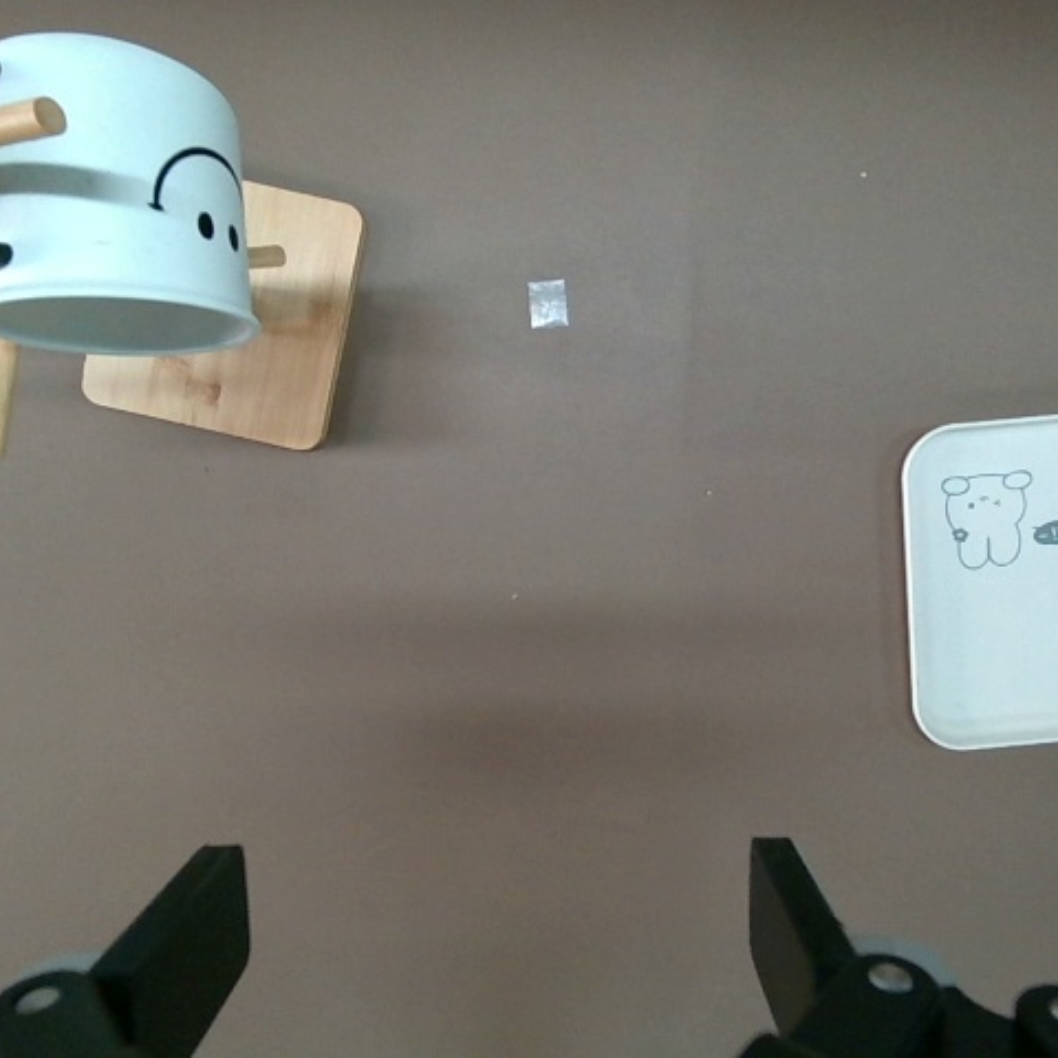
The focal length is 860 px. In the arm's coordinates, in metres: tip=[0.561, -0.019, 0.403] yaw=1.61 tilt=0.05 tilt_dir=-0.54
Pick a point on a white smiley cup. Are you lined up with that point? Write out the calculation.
White smiley cup: pixel (102, 243)
Going straight down, the gripper lands at: (561, 551)
Error right in the image: about -0.136 m
Error up in the image: about 0.142 m
Image right, in the arm's axes = (cos(yaw), sin(yaw)) = (cos(1.61), sin(1.61)) = (-0.039, 0.999)
Image up, in the arm's axes = (-sin(yaw), cos(yaw)) = (-0.999, -0.039)
Move = error right * image right + error up * image up = -0.136 * (-0.039, 0.999) + 0.142 * (-0.999, -0.039) = (-0.137, -0.141) m
New position = tip + move = (0.561, -0.019) + (-0.137, -0.141) = (0.424, -0.160) m
Distance to move = sqrt((-0.137)^2 + (-0.141)^2) = 0.197 m
Lined up (within 0.02 m)? 0.197 >= 0.02, so no
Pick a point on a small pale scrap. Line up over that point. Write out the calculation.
Small pale scrap: pixel (543, 296)
Going straight down, the gripper lands at: (561, 551)
Error right in the image: about -0.009 m
Error up in the image: about 0.165 m
Image right, in the arm's axes = (cos(yaw), sin(yaw)) = (cos(1.61), sin(1.61)) = (-0.039, 0.999)
Image up, in the arm's axes = (-sin(yaw), cos(yaw)) = (-0.999, -0.039)
Move = error right * image right + error up * image up = -0.009 * (-0.039, 0.999) + 0.165 * (-0.999, -0.039) = (-0.164, -0.015) m
New position = tip + move = (0.561, -0.019) + (-0.164, -0.015) = (0.397, -0.034) m
Distance to move = sqrt((-0.164)^2 + (-0.015)^2) = 0.165 m
Already lined up (within 0.02 m)? 0.165 >= 0.02, so no
